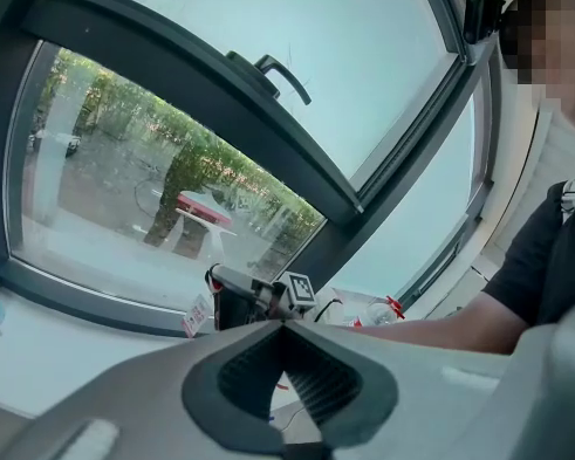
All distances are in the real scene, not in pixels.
straight-line distance point (406,109) to point (228,320): 76.5 centimetres
range to point (406,109): 45.8 centimetres
distance camera to point (391,167): 46.4 centimetres
point (408,247) distance from lens: 105.7 centimetres
depth reading for point (228,320): 27.3 centimetres
direct distance point (198,132)–point (376,244): 85.3 centimetres
camera-to-point (198,132) distance: 32.6 centimetres
point (293,151) depth: 34.2 centimetres
